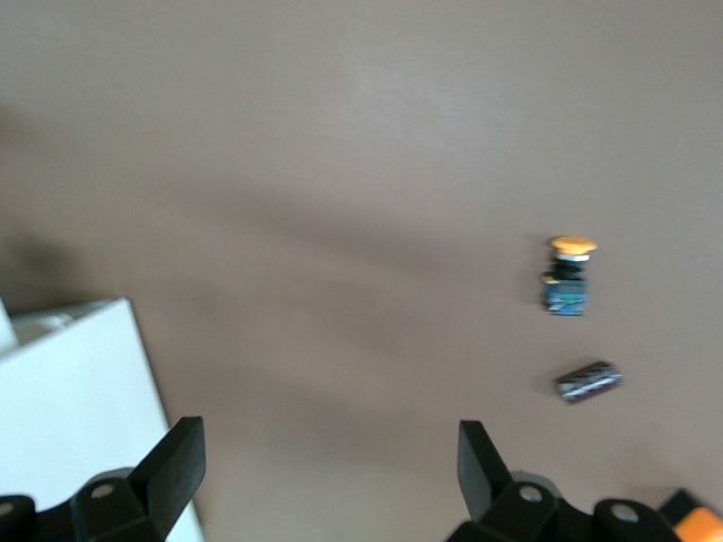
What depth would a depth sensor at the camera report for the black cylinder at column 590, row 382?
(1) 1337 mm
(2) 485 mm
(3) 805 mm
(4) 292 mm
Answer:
2
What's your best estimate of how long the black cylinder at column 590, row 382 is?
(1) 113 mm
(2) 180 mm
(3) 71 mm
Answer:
3
